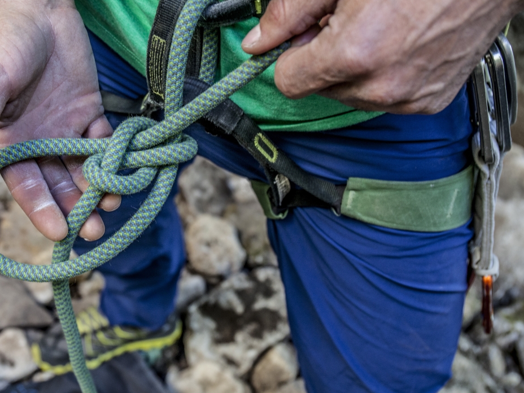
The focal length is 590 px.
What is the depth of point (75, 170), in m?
0.505
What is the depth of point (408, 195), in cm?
50.3
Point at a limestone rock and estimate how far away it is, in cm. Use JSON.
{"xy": [237, 320], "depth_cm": 84.2}
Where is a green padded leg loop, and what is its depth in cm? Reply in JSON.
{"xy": [411, 202], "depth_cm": 50.5}
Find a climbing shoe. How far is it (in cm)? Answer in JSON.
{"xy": [101, 341], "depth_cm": 82.1}
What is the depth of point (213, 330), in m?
0.841
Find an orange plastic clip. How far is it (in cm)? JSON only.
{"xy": [487, 304], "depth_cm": 57.1}
